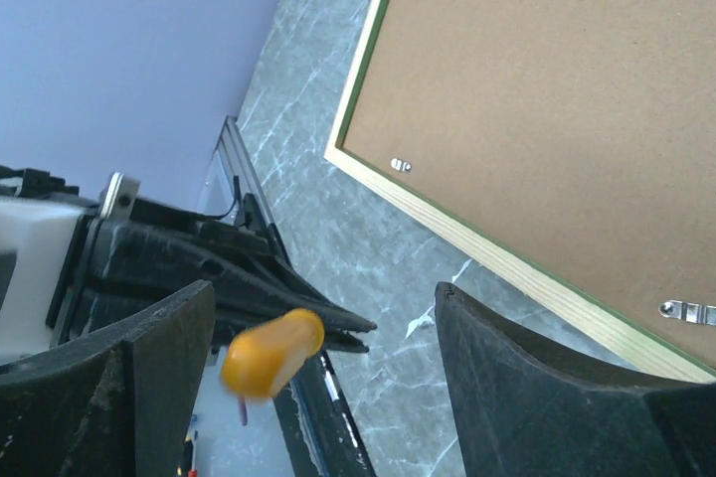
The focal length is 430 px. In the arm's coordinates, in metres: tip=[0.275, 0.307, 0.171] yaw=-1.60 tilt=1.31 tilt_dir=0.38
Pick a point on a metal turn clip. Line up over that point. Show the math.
Metal turn clip: pixel (693, 312)
Spot straight below the gripper: (550, 305)
Error right in the image ≈ 0.059 m
Error up in the image ≈ -0.006 m
Image right, in the arm's axes = (cos(yaw), sin(yaw)) = (cos(-1.60), sin(-1.60)) = (-0.029, -1.000)
Image up, in the arm's axes = (-sin(yaw), cos(yaw)) = (1.000, -0.029)
Move = error right × image right + error up × image up = 0.059 × (-0.029, -1.000) + (-0.006) × (1.000, -0.029) = (-0.008, -0.059) m
Goal = tip + move = (0.275, 0.307) + (-0.008, -0.059) = (0.267, 0.248) m
Distance to move = √((-0.008)² + (-0.059)²) = 0.060 m
Lined up already (within 0.02 m)? 0.060 ≥ 0.02, so no
